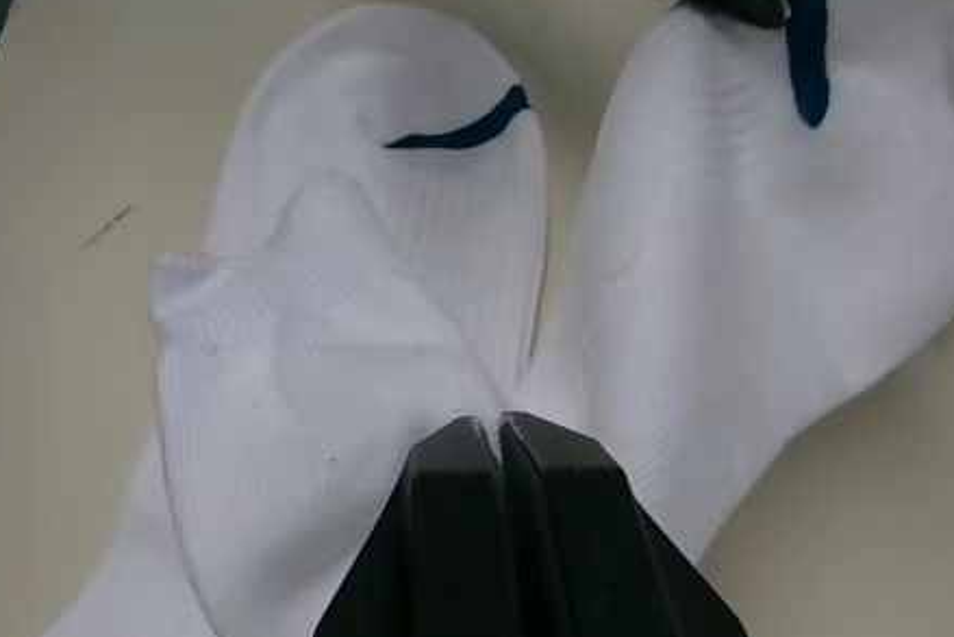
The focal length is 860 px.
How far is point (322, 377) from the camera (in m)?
0.126
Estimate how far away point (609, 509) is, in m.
0.071
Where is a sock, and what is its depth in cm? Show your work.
Pixel: (805, 194)
Edge pixels: (630, 60), (938, 329)
Apparent size = sqrt((938 - 630)^2 + (329 - 60)^2) = 409 px
True size: about 7.4 cm
Depth = focal length * true size / apparent size = 860 * 7.4 / 409 = 15.6 cm
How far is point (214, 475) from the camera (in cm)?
12.4
